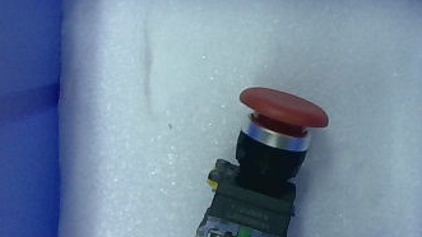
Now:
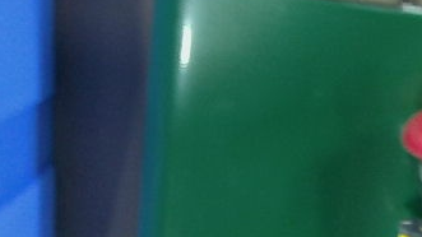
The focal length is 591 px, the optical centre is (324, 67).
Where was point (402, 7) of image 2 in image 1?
out of view
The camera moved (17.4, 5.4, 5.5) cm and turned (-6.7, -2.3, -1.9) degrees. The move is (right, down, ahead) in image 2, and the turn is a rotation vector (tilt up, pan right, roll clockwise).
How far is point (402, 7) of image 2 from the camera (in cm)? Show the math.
Match in image 1: out of view, so can't triangulate
Depth ≈ 18.6 cm
